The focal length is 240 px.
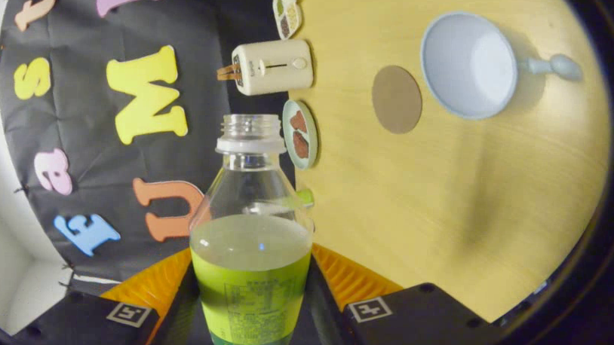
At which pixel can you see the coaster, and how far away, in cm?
(397,98), 30.9 cm

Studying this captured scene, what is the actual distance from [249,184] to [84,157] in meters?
0.971

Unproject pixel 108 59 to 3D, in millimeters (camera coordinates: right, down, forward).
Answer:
(-670, -444, 536)

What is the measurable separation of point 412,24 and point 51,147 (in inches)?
48.09

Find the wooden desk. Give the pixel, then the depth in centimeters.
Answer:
(443, 208), 25.2 centimeters

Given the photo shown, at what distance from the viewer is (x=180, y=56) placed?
0.620 metres

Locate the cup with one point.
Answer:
(469, 66)

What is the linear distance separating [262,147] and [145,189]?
0.873 m

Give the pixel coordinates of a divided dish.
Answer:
(287, 9)

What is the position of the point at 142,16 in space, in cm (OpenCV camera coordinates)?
(-52.3, -60.5, 50.6)

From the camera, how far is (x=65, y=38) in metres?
0.414

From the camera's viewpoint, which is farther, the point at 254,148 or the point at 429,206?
the point at 429,206

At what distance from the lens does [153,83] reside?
2.069ft

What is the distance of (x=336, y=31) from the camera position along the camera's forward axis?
39.0cm

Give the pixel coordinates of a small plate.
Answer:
(300, 134)

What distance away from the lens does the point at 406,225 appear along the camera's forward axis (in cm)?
33.0

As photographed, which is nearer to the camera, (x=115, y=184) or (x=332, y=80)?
(x=332, y=80)

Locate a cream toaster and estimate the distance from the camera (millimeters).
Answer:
[274,66], 458 millimeters

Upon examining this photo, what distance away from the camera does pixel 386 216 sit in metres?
0.387

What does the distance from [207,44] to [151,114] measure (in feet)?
1.092

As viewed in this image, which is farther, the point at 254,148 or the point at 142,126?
the point at 142,126

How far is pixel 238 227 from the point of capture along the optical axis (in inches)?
3.76

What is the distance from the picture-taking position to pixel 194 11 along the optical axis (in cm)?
56.0
